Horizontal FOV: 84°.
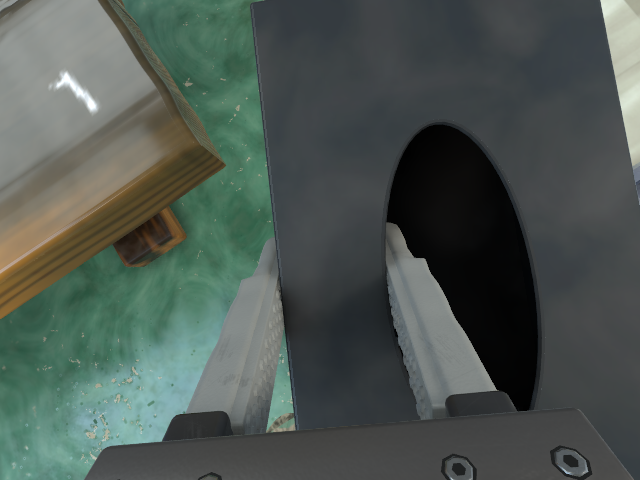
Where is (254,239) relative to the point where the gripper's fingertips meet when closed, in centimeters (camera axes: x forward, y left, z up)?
(95.4, 21.3, 0.4)

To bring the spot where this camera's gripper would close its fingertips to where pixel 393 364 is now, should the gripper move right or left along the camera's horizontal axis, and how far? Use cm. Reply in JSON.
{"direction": "right", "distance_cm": 1.9}

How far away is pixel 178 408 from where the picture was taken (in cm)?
110.4

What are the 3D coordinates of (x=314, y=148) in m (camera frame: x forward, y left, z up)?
(0.130, 0.002, 0.034)

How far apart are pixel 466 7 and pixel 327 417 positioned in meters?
0.15

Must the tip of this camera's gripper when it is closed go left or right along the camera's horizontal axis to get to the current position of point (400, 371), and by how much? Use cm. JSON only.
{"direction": "right", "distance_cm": 2.2}

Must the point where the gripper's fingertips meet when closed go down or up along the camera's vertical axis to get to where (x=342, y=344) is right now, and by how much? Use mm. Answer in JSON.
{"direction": "down", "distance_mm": 34}

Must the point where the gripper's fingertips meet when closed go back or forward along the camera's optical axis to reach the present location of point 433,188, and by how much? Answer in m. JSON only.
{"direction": "forward", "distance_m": 0.037}

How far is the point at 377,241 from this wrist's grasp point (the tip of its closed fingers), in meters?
0.04

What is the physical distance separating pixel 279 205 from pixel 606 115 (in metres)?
0.12

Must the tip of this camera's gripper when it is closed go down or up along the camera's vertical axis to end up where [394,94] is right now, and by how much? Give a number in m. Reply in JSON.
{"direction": "up", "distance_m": 0.056}

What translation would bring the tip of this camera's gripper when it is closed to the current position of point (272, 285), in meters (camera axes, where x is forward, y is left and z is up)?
(-0.043, 0.023, -0.013)

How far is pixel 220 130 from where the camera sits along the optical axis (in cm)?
115.9

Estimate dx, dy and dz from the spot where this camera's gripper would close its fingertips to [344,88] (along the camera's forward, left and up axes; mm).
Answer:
(-38, -3, 59)

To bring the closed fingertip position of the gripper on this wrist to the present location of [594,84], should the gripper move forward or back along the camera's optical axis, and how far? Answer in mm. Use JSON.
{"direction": "back", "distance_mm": 45}

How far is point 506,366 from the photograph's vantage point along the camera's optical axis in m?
0.20

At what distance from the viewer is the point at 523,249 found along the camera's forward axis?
7.61 inches

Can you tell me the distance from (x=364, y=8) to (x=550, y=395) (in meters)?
0.15

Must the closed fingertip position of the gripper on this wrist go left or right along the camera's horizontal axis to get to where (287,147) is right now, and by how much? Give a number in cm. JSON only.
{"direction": "left", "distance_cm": 1.8}

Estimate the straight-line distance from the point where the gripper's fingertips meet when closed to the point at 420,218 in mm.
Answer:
65
